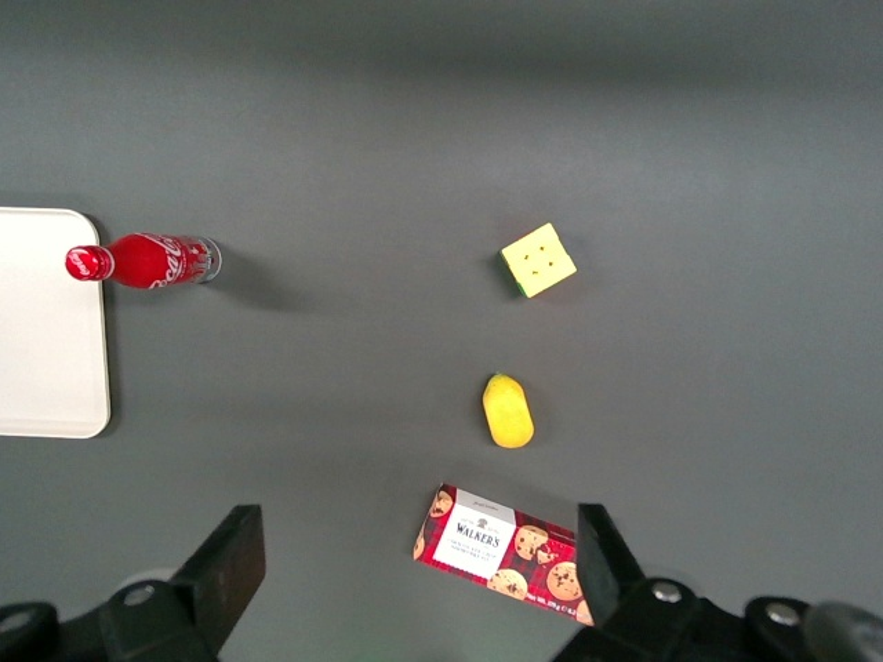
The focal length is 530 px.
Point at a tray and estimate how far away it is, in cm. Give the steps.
Position in the image: (53, 348)
Edge pixels: (55, 210), (55, 436)
Apparent size = 436 - 210 = 226 px
Physical size ≈ 26.6 cm
Depth = focal length · physical size / apparent size = 530 · 26.6 / 226 = 62.4 cm
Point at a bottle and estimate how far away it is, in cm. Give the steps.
Position in the image: (142, 261)
Edge pixels: (144, 233), (144, 287)
Apparent size = 287 - 233 = 54 px
Physical size ≈ 4.8 cm
Depth = focal length · physical size / apparent size = 530 · 4.8 / 54 = 47.1 cm
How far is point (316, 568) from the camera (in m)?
0.651
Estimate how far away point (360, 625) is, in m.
0.659
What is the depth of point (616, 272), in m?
0.591
